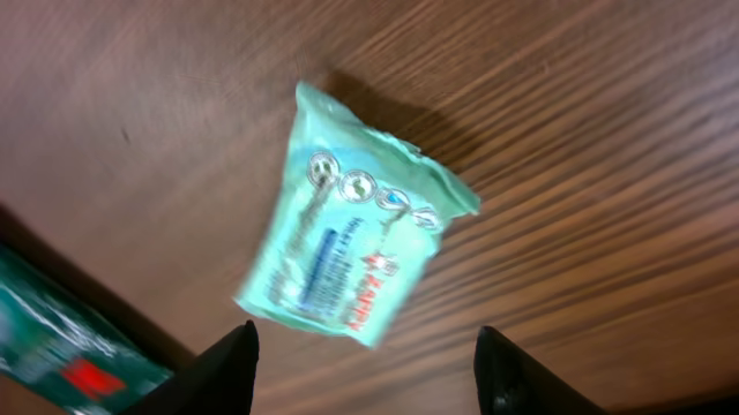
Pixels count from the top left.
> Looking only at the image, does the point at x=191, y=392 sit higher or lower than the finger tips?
lower
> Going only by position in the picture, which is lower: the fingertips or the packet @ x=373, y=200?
the fingertips
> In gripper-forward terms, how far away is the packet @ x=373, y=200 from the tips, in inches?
2.5
